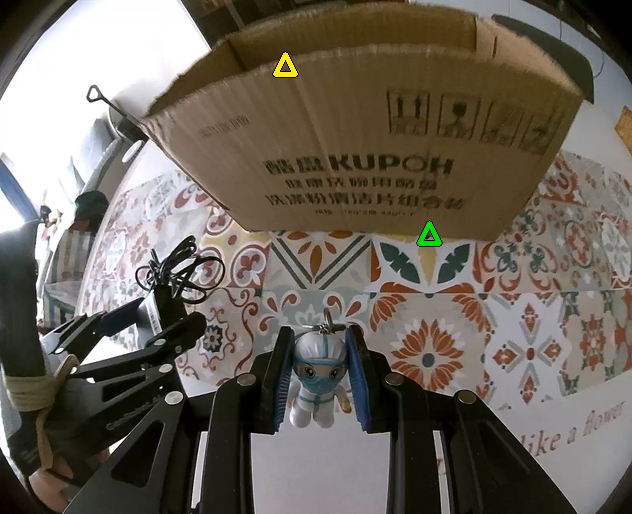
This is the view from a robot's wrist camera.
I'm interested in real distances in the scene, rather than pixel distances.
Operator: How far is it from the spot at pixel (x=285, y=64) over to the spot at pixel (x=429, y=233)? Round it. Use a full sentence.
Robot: The spot at pixel (x=285, y=64) and the spot at pixel (x=429, y=233) are 16cm apart.
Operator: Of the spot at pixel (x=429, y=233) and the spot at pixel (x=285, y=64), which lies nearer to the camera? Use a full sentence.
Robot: In the comparison between the spot at pixel (x=429, y=233) and the spot at pixel (x=285, y=64), the closer to the camera is the spot at pixel (x=285, y=64).
